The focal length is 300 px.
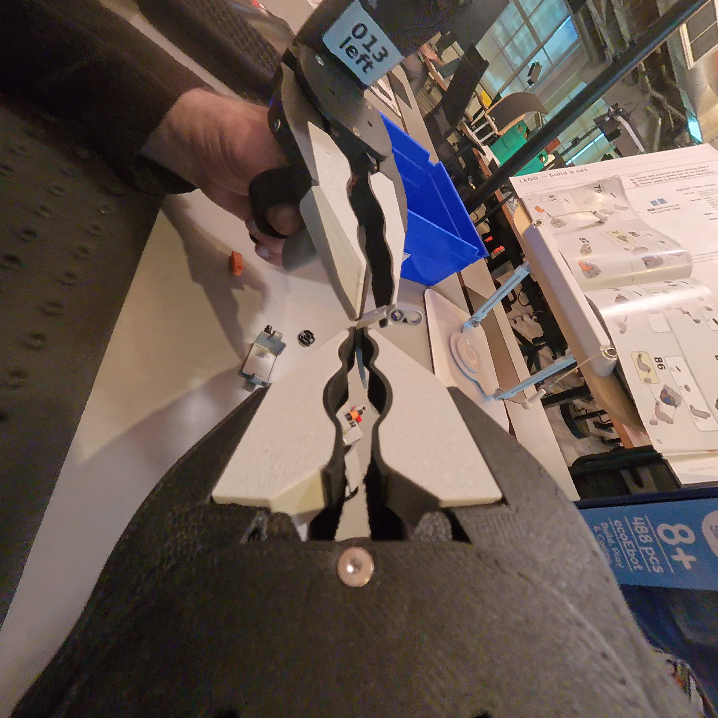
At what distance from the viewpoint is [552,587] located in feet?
0.165

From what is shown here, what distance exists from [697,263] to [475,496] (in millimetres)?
476

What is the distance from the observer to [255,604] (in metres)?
0.045

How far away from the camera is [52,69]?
0.186m

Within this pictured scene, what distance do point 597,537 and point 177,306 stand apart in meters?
0.420

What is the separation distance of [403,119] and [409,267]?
0.858m

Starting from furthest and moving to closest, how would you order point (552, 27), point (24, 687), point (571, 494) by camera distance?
1. point (552, 27)
2. point (571, 494)
3. point (24, 687)

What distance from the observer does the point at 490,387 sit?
0.486 metres

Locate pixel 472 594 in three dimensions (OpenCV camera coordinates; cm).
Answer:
(1.7, 3.6, 4.6)

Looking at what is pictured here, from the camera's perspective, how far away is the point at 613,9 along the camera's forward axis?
443.1 cm

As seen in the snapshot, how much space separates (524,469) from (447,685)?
0.045m

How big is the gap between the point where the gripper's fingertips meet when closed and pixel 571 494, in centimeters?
55.9

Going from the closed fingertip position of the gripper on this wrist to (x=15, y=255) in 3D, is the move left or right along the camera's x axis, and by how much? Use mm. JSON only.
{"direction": "left", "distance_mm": 190}

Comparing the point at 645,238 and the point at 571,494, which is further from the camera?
the point at 571,494

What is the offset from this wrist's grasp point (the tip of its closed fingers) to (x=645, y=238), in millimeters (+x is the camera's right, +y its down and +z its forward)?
(343, -130, 209)

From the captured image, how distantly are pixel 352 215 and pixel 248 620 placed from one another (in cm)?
15.7

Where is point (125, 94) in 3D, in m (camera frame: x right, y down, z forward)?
(-0.148, -0.168, 0.191)

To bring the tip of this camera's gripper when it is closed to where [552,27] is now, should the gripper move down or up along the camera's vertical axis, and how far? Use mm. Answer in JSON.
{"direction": "up", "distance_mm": 5439}

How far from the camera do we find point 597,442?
317.2 centimetres

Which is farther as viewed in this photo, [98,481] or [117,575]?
[98,481]

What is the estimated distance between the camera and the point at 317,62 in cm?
16.9

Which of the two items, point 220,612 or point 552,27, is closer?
point 220,612

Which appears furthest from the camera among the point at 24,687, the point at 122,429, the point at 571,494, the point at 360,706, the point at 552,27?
the point at 552,27

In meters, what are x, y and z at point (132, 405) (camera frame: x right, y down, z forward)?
(-0.140, 0.029, 0.186)

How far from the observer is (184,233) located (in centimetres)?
26.4

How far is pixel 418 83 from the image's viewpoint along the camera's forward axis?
336.1cm

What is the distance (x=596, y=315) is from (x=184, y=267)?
0.401 metres
